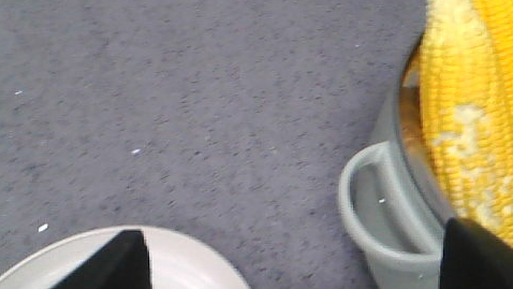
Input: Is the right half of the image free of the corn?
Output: No
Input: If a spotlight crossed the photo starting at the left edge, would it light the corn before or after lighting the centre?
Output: After
